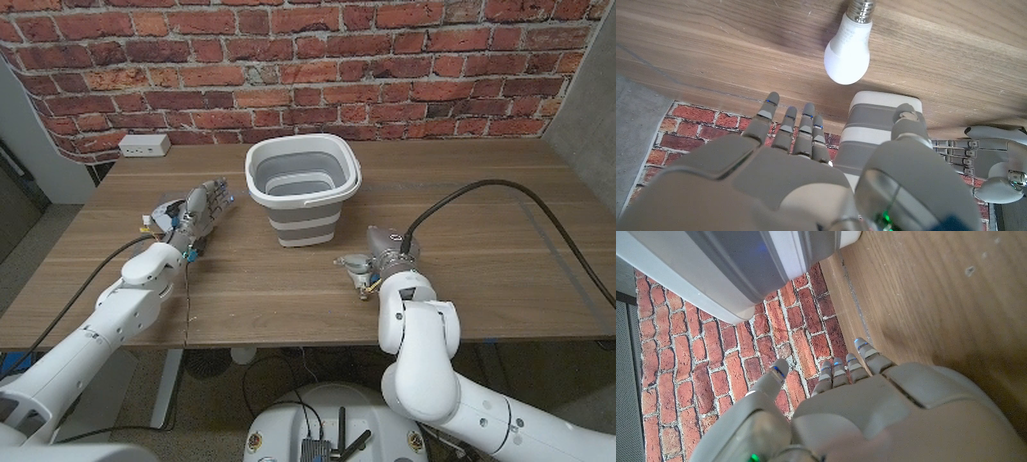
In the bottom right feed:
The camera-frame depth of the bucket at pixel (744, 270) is 15 cm.
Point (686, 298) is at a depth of 13 cm.
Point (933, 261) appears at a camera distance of 10 cm.
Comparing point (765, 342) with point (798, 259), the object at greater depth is point (765, 342).
